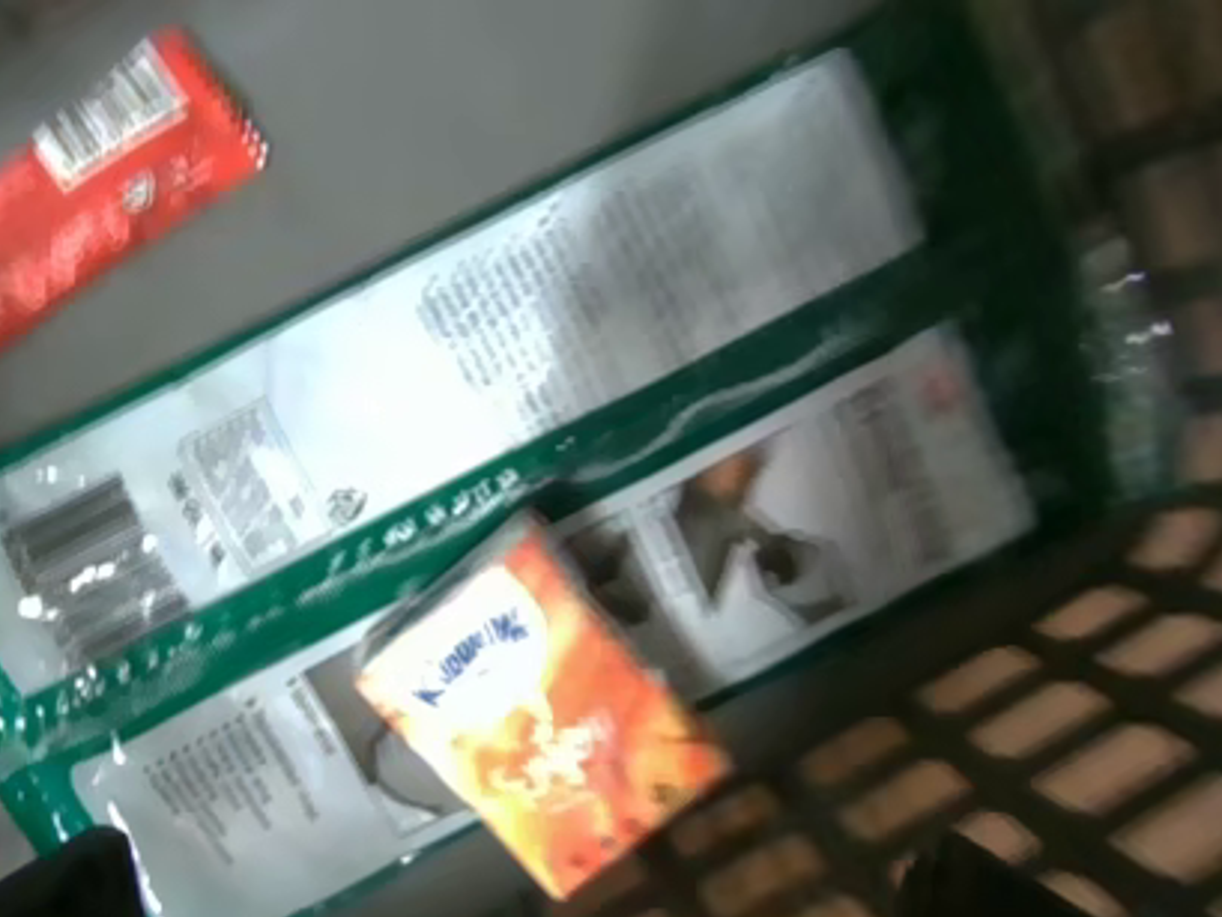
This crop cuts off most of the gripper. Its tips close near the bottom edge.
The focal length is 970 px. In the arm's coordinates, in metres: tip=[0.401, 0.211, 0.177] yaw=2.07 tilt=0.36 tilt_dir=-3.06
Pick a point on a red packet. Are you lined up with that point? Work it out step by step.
Red packet: at (150, 147)
Spot straight below the gripper: (427, 623)
Gap right in the image ≈ -0.059 m
Gap up in the image ≈ 0.104 m
Image right, in the arm's axes = (cos(yaw), sin(yaw)) = (cos(2.07), sin(2.07)) = (-0.479, 0.878)
Image up, in the arm's axes = (-sin(yaw), cos(yaw)) = (-0.878, -0.479)
Move = gap right · image right + gap up · image up = -0.059 · (-0.479, 0.878) + 0.104 · (-0.878, -0.479) = (-0.063, -0.102) m
Target = tip + move = (0.401, 0.211) + (-0.063, -0.102) = (0.338, 0.109) m
Distance to move = √((-0.063)² + (-0.102)²) = 0.120 m
Lined up (within 0.02 m)? 0.120 ≥ 0.02, so no
